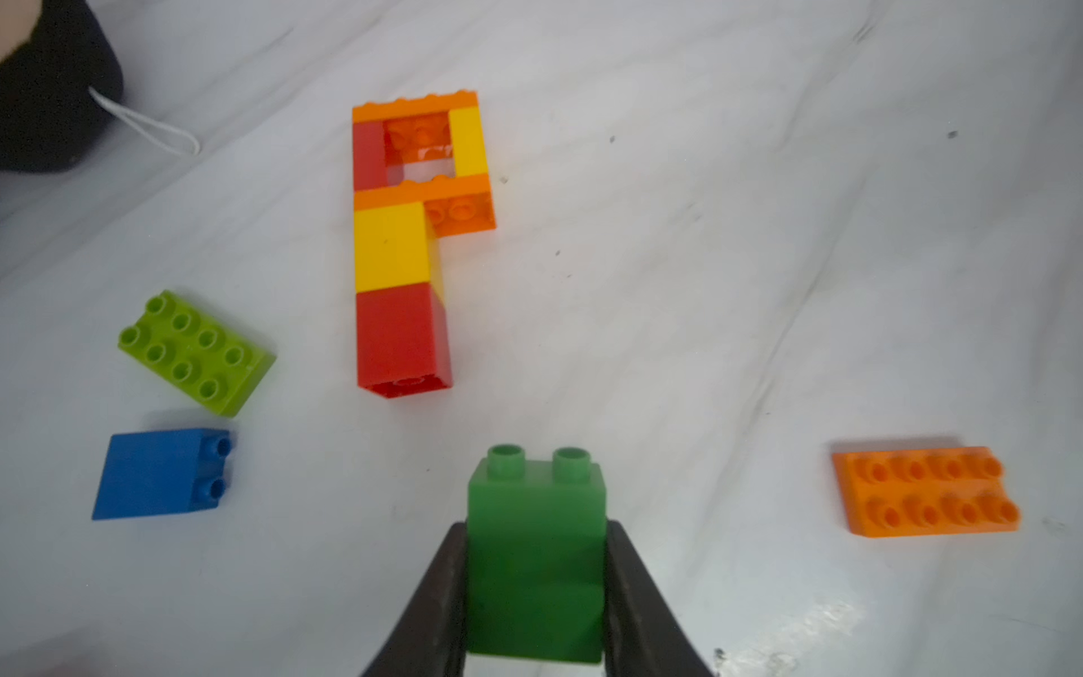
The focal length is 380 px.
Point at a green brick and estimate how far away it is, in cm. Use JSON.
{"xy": [182, 344], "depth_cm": 17.9}
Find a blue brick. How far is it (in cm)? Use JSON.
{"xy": [163, 469], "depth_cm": 15.6}
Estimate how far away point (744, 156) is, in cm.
22.2
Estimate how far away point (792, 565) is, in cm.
16.1
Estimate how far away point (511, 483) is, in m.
0.08
